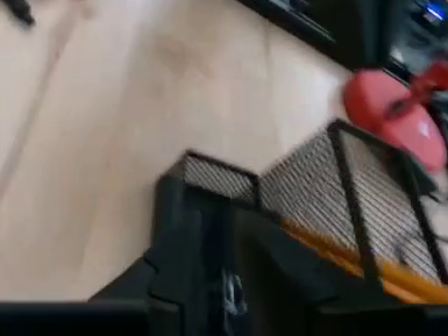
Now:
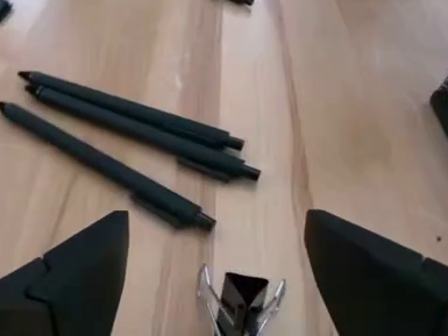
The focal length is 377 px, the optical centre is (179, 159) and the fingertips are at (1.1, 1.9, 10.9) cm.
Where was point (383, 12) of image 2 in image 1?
[171, 89]
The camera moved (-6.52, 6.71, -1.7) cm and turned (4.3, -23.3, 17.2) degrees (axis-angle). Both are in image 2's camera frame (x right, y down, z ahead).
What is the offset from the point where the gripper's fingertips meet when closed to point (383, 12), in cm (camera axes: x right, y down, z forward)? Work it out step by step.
In image 1: (171, 89)
Lens distortion: small
Corrected for the turn = (171, 89) rotated by (-4.3, 23.3, -17.2) degrees = (311, 96)
Shift in y = 96 - 12 = 84 px
Pixels from centre = 96 - 159 = -63 px
Depth = (focal length * move down - pixels from centre * move ahead) / shift = (377 * 6.71 - (-63) * (-1.7)) / 84 = (2529.67 - 107.1) / 84 = 2422.57 / 84 = 28.8 cm
Right of the camera ≈ 15.7 cm
Down from the camera ≈ -11.4 cm
From the fingertips = (right, down, depth) - fingertips = (15.7, -11.4, 28.8) - (1.1, 1.9, 10.9) = (14.6, -13.3, 17.9) cm
If I closed now, would that point be between the fingertips? no
